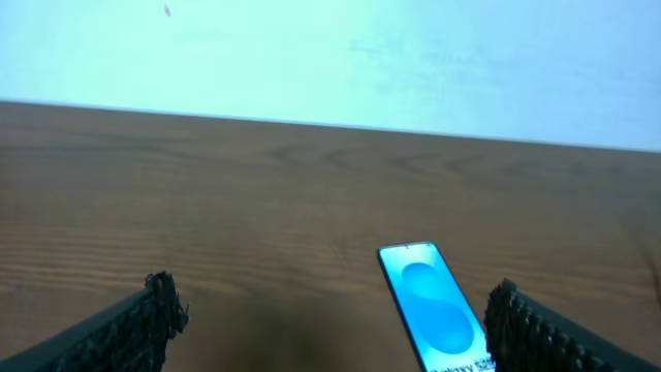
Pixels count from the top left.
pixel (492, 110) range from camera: 606mm
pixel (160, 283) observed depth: 94mm
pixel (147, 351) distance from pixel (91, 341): 22mm
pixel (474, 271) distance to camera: 388mm
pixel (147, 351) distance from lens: 86mm
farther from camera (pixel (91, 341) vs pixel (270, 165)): pixel (270, 165)
